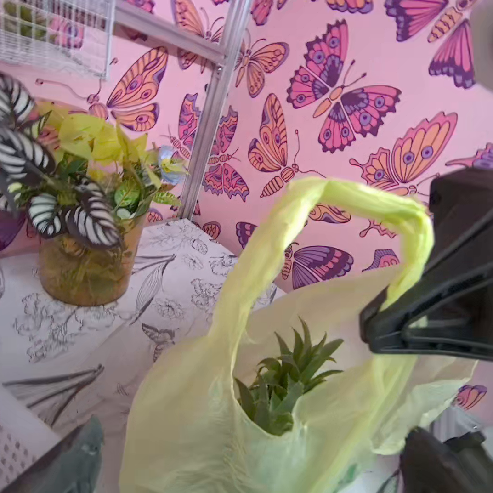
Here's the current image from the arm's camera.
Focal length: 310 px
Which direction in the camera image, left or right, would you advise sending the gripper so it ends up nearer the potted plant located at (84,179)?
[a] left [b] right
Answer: a
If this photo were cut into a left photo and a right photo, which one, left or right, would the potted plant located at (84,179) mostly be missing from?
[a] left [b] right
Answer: b
